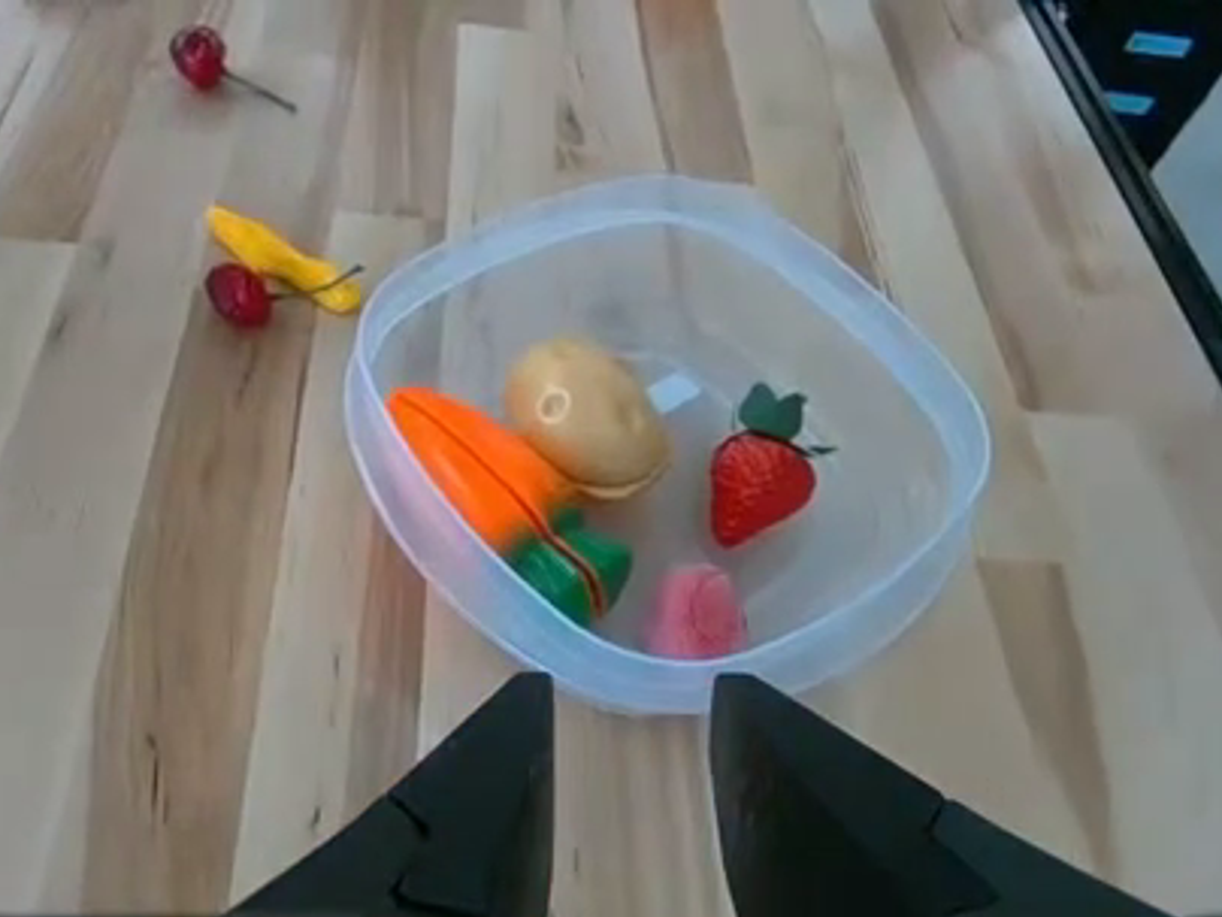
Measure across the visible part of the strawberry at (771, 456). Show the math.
Physical span ≈ 5.1 cm
Edge pixels: (726, 547), (801, 398)
Span in pixels = √((801 - 726)² + (547 - 398)²) = 167 px
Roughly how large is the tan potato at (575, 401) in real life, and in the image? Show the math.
Physical span ≈ 5.6 cm
Edge pixels: (527, 353), (653, 479)
Span in pixels = √((653 - 527)² + (479 - 353)²) = 178 px
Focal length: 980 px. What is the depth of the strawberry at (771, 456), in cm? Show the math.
Distance = focal length · physical span / span in pixels = 980 · 5.1 / 167 = 29.9 cm
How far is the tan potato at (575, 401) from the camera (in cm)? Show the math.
Distance = focal length · physical span / span in pixels = 980 · 5.6 / 178 = 30.8 cm
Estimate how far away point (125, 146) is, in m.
0.386
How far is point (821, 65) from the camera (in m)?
0.489
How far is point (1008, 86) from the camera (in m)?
0.504
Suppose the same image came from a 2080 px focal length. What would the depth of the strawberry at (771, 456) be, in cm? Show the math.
Distance = focal length · physical span / span in pixels = 2080 · 5.1 / 167 = 63.5 cm
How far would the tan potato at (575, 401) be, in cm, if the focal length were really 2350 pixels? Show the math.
Distance = focal length · physical span / span in pixels = 2350 · 5.6 / 178 = 73.9 cm
